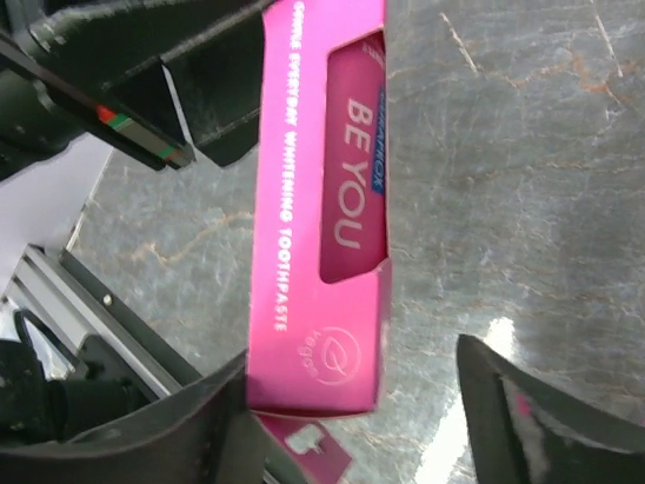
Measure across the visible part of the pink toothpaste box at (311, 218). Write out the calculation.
Real span: about 3.5 cm
Opposite edges: (256, 216), (386, 222)
Span in pixels = sqrt((386 - 256)^2 + (222 - 216)^2) = 130 px
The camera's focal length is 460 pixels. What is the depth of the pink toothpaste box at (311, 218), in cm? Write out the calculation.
Distance = focal length * real span / span in pixels = 460 * 3.5 / 130 = 12.4 cm
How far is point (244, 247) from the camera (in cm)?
38.3
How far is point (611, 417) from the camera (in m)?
0.084
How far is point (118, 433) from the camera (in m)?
0.074
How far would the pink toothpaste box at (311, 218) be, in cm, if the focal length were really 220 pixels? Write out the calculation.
Distance = focal length * real span / span in pixels = 220 * 3.5 / 130 = 5.9 cm
